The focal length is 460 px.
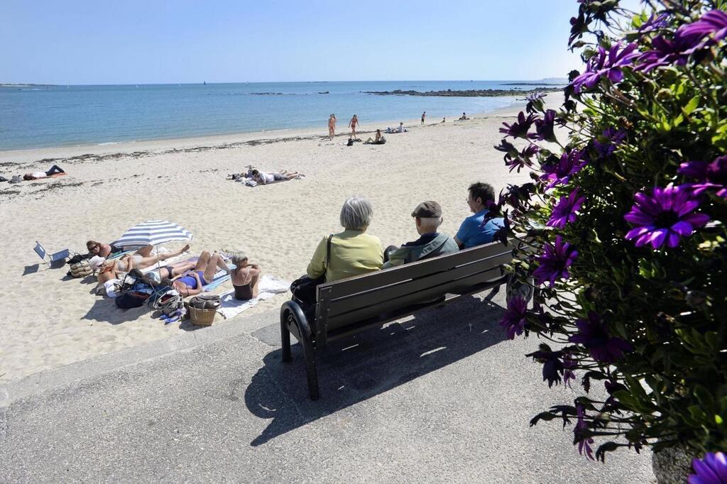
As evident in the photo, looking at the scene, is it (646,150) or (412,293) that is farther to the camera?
(412,293)

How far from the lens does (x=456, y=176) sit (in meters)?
13.3

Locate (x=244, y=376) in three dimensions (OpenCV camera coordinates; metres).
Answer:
(-0.92, 1.04, 3.55)

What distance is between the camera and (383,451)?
109 inches

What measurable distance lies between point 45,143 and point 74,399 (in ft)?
105

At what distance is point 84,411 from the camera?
10.5ft

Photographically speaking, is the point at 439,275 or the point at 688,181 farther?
the point at 439,275

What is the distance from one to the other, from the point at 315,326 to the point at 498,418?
136 cm

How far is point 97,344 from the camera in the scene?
4.92 metres

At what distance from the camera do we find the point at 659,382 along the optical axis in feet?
4.27

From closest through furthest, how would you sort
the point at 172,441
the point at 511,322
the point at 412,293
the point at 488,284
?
the point at 511,322, the point at 172,441, the point at 412,293, the point at 488,284

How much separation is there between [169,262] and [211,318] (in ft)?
8.52

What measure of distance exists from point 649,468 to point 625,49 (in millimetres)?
2386

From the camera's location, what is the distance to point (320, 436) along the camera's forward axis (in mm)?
2912

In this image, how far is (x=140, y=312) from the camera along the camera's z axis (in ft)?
18.5

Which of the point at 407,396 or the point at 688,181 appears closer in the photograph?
the point at 688,181

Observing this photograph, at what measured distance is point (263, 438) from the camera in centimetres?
290

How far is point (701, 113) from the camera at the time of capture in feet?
4.12

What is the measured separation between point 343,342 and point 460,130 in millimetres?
25365

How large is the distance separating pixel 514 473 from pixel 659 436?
1599 millimetres

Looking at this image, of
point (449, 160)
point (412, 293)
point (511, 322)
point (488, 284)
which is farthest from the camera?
point (449, 160)

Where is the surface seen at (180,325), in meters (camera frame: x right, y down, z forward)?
(-2.10, 0.96, 5.30)

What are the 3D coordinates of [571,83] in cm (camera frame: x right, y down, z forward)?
(64, -49, 141)
